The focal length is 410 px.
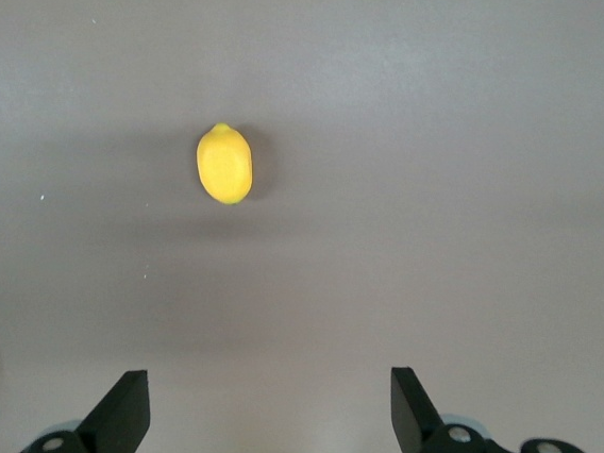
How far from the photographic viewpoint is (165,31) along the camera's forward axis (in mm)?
458

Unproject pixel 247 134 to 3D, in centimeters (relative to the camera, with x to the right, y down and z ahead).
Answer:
(-6.6, -11.0, 49.1)

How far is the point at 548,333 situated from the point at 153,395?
566mm

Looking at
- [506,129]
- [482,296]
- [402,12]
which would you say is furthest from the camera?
[482,296]

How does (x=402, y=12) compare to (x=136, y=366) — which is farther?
(x=136, y=366)

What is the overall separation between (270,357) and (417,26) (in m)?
0.459

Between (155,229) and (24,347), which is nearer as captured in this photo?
(155,229)

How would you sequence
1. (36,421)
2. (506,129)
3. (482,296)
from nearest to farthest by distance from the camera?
(506,129) < (482,296) < (36,421)

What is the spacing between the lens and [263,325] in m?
0.563

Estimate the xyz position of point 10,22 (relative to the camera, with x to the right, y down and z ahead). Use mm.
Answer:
(-327, -228, 453)

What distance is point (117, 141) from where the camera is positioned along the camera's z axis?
492mm

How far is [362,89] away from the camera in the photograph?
47.8 cm

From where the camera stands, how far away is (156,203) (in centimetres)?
51.3

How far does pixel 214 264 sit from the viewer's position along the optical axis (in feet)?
1.761

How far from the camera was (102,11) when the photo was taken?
451 mm

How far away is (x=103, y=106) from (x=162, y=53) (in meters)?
0.095

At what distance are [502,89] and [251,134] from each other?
298 mm

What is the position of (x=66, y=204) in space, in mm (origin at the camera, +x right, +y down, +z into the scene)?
(-297, -27, 512)

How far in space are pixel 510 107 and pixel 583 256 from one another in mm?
224

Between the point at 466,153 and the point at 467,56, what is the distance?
11.0 centimetres

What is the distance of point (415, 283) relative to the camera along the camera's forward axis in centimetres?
54.7

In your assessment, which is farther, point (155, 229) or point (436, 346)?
point (436, 346)

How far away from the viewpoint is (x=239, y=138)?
17.71 inches
